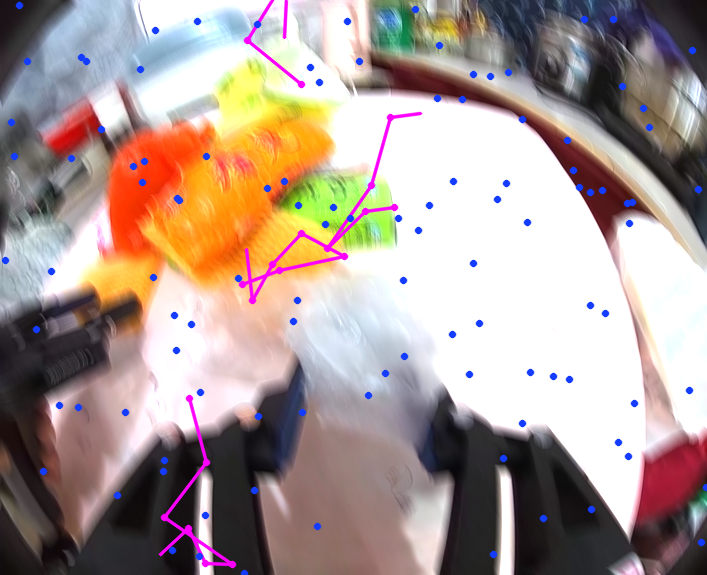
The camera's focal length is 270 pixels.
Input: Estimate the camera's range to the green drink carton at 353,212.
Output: 15.7 cm.
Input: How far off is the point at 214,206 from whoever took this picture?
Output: 12.4 cm.
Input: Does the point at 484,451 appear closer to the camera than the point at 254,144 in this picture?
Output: Yes.
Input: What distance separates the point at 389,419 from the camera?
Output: 9.2 cm.
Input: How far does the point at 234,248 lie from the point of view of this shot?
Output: 14.0 cm.
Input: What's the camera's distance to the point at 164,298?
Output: 16.4 cm.
